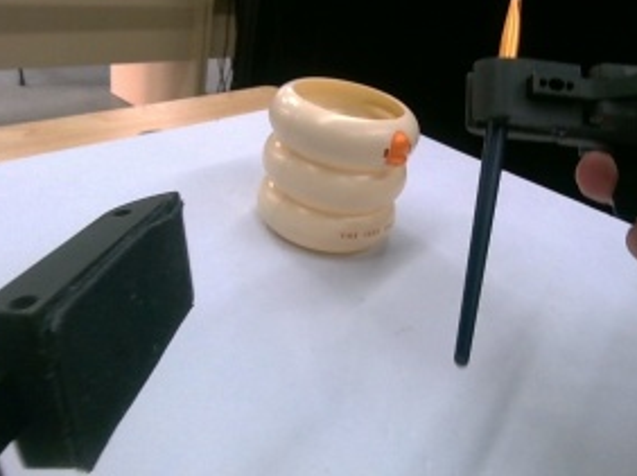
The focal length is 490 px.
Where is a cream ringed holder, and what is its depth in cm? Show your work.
Location: (339, 159)
Opposite edges: (265, 149), (403, 184)
Size in the image = sqrt((403 - 265)^2 + (184 - 149)^2) = 142 px
Real size: about 9.5 cm
Distance = focal length * real size / size in the image = 490 * 9.5 / 142 = 32.8 cm
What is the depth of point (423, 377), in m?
0.266
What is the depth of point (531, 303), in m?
0.348
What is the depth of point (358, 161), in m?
0.304
